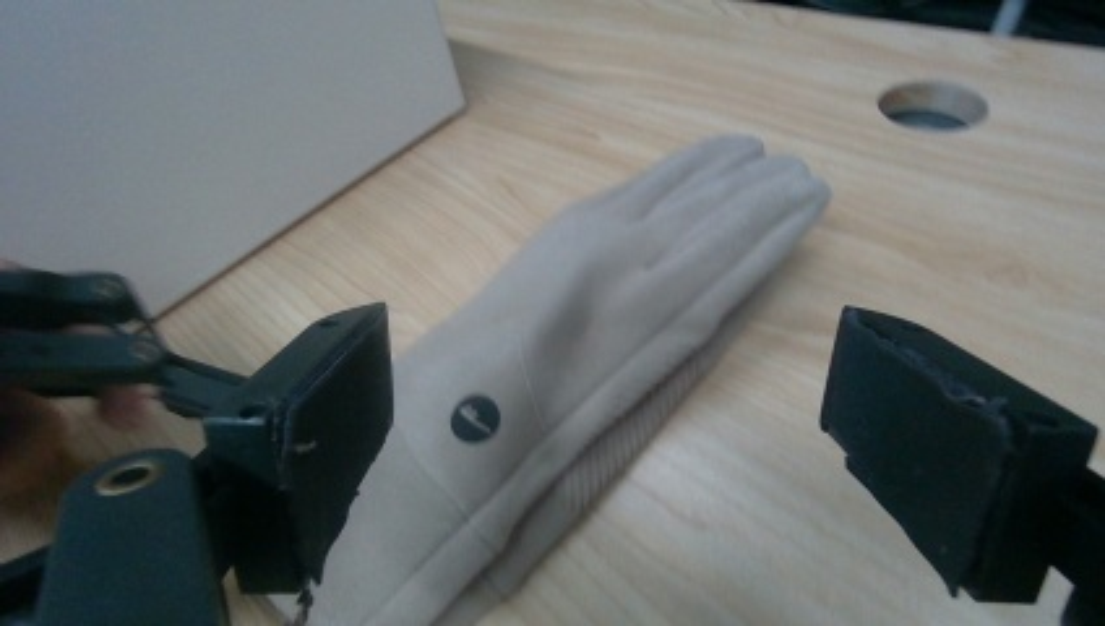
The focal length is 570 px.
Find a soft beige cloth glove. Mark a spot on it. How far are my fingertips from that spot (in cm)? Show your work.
Where the fingertips would meet: pixel (596, 345), depth ≈ 11.2 cm
Soft beige cloth glove: pixel (600, 311), depth ≈ 19.8 cm
Forward = object depth - fingertip depth = 19.8 - 11.2 = 8.6 cm
Right of the fingertips ≈ 0.8 cm
Down from the fingertips ≈ -0.7 cm
Total distance = √(forward² + right² + down²) = √(8.6² + 0.8² + (-0.7)²) = 8.7 cm
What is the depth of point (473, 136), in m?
0.347
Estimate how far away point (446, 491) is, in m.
0.164
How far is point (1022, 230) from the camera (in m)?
0.231
